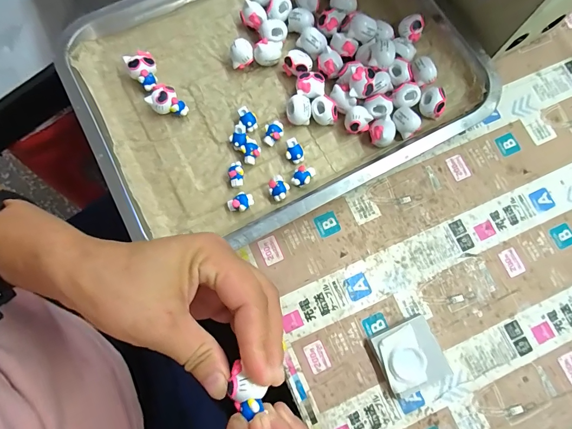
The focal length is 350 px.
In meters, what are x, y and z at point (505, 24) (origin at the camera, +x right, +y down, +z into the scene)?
(0.186, -0.162, 0.295)

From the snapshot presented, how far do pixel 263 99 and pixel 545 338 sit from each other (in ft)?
1.062

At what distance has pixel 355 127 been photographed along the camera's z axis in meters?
0.302

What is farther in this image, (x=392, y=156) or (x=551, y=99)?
(x=551, y=99)

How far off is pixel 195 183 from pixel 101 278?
0.141m

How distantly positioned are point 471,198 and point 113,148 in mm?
323

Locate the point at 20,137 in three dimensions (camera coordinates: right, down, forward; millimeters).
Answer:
(-448, -130, 588)

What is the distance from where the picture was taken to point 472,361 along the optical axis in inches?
11.38

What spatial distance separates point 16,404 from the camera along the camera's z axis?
0.803 ft

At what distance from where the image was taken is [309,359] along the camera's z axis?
28.5 centimetres

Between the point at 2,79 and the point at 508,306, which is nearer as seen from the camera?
the point at 508,306

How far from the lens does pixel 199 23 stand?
1.143 feet

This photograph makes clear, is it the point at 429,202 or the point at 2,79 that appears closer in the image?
the point at 429,202

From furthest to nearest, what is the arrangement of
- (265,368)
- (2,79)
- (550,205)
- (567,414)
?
(2,79)
(550,205)
(567,414)
(265,368)

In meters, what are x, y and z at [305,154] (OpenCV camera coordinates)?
(0.018, -0.054, 0.316)

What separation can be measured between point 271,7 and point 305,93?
9.6 centimetres

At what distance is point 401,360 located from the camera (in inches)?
10.78

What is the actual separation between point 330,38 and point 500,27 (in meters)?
0.146

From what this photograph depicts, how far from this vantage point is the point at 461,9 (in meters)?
0.330

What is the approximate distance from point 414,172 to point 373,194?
0.045 m

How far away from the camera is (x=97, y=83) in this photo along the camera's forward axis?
33.1 cm

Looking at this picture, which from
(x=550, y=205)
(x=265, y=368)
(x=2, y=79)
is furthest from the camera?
(x=2, y=79)

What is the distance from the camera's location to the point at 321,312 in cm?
29.1
